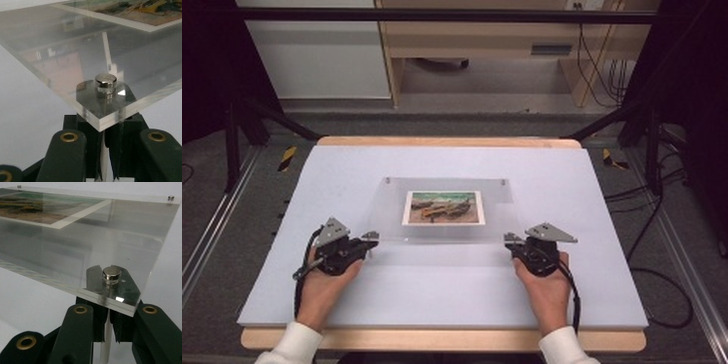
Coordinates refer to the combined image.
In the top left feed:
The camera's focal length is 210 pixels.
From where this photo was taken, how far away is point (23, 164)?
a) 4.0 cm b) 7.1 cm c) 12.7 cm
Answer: c) 12.7 cm
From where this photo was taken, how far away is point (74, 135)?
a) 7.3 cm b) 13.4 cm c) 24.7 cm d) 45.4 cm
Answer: a) 7.3 cm
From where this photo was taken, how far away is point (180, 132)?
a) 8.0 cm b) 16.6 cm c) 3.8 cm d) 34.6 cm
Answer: b) 16.6 cm
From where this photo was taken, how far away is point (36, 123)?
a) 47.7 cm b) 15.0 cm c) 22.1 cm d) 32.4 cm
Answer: b) 15.0 cm
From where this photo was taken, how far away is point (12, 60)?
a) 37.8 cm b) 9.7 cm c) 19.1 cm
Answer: c) 19.1 cm
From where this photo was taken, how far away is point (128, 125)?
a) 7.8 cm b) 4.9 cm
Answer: a) 7.8 cm
